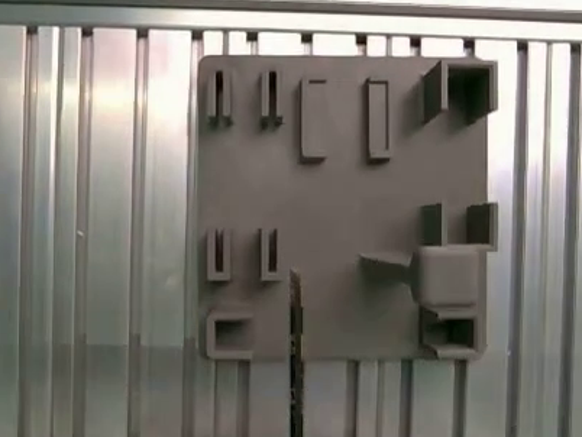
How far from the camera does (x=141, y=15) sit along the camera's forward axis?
41.3 centimetres

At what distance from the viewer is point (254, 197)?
409mm

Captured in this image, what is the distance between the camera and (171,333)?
0.406m

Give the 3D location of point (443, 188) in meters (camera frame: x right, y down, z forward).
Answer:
(0.109, -0.021, 0.419)

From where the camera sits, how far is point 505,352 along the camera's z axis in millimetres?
424

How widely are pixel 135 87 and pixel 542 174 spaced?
303 millimetres

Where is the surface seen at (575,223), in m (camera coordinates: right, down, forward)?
(0.209, 0.004, 0.432)

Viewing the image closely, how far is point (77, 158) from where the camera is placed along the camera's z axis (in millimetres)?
406

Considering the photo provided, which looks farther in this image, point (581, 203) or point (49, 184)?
point (581, 203)

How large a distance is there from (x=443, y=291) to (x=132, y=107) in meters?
0.257

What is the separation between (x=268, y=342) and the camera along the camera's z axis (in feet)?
1.334

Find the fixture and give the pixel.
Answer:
(349, 213)

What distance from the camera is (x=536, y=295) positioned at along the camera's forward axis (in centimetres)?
42.8

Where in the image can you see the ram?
(294, 356)

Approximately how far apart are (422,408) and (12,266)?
31.4cm

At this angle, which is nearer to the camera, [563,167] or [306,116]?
[306,116]

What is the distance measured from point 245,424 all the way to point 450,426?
0.495ft

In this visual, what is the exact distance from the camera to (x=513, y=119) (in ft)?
1.418

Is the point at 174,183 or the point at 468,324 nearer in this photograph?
the point at 468,324
